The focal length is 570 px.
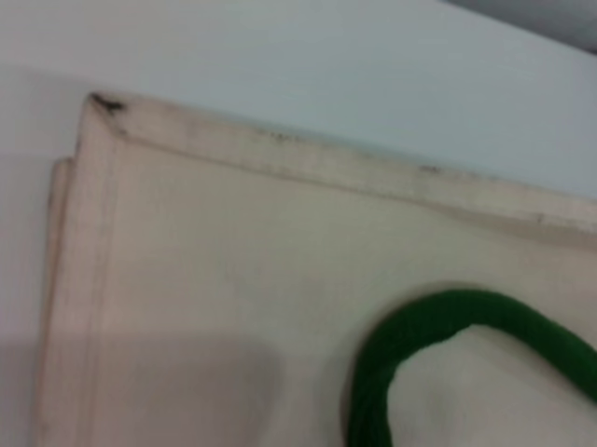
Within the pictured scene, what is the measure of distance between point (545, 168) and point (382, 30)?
119mm

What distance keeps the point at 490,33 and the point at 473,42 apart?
0.056ft

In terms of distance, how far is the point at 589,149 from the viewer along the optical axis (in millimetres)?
335

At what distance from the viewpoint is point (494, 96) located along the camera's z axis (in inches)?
11.87

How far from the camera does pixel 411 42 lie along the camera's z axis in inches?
10.97

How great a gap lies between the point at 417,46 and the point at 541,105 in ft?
0.297

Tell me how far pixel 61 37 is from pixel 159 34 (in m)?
0.035

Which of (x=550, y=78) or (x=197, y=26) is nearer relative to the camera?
(x=197, y=26)

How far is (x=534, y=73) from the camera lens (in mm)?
324

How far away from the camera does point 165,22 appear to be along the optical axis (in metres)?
0.215

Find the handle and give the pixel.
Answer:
(410,345)

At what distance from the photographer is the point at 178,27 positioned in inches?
8.53

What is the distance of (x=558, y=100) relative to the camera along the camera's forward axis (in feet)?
1.083

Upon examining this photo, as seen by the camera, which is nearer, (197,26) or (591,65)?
(197,26)

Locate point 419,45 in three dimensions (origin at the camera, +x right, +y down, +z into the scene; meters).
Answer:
(0.062, -0.089, 0.281)

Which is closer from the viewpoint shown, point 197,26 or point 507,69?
point 197,26

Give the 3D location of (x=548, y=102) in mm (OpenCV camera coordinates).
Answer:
(145, -70, 324)

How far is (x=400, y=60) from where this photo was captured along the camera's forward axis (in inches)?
10.70
